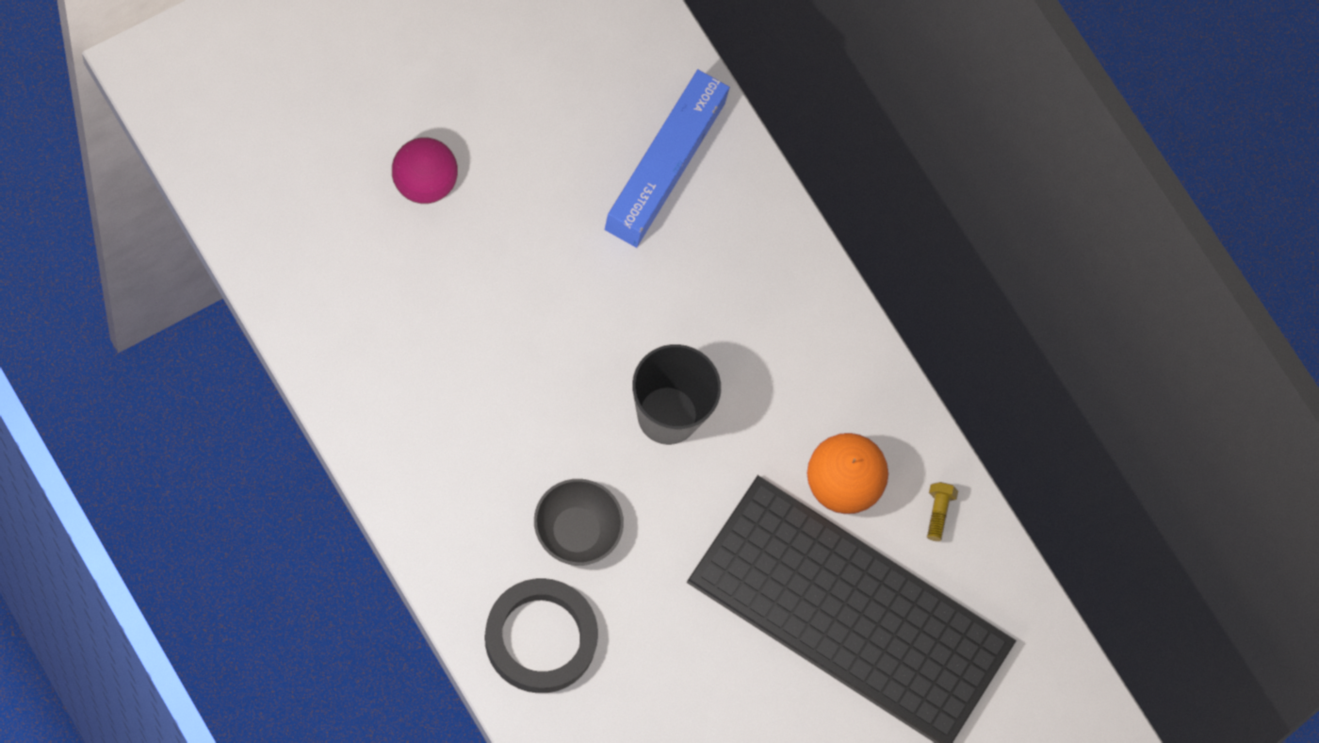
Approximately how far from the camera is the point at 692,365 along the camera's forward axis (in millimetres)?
3496

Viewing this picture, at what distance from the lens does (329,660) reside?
4.377 metres

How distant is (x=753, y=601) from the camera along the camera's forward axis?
3478 millimetres

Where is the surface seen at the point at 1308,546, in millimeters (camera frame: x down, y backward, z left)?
(168, -3441, -624)

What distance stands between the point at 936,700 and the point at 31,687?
1.349 meters

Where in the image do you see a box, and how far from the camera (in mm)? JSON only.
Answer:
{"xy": [666, 158], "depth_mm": 3583}

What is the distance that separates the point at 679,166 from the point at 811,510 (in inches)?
14.63

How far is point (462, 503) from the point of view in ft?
11.471

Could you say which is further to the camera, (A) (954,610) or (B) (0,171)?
(B) (0,171)

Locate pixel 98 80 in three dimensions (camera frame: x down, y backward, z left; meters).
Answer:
(-0.293, -3.605, 0.565)

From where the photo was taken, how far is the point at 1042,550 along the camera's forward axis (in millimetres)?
4149

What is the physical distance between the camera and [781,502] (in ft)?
11.515

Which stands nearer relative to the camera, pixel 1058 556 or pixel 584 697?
pixel 584 697

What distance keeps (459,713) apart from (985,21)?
1.274 meters

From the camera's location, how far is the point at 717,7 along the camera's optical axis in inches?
167.03

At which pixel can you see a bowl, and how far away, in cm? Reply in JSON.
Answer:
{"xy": [578, 521], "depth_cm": 349.7}

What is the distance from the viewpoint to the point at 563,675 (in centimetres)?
342.6

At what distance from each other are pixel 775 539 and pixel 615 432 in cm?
19.2

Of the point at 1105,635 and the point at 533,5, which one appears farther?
the point at 1105,635
